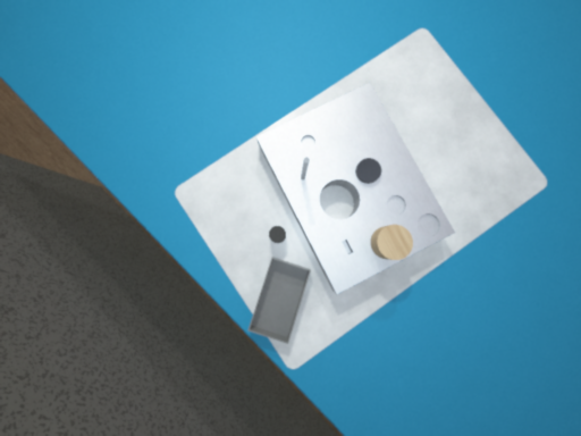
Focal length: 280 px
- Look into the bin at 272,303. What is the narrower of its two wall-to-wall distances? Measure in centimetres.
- approximately 5 centimeters
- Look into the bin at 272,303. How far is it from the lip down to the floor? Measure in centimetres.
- approximately 2 centimeters
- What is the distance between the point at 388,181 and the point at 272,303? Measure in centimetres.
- approximately 21 centimeters
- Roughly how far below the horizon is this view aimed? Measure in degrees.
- approximately 84 deg
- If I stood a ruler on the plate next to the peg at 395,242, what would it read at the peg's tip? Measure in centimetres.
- approximately 3 centimeters
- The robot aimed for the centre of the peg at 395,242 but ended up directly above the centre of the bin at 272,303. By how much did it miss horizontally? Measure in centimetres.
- approximately 15 centimeters
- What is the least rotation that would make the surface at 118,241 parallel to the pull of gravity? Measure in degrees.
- approximately 0 deg
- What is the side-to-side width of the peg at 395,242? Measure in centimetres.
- approximately 4 centimeters
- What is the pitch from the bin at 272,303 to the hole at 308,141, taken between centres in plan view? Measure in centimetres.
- approximately 20 centimeters
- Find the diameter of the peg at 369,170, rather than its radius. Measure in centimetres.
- approximately 3 centimeters
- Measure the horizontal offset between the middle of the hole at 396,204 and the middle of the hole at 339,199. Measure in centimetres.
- approximately 7 centimeters
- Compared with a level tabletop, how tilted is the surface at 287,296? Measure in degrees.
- approximately 0 deg
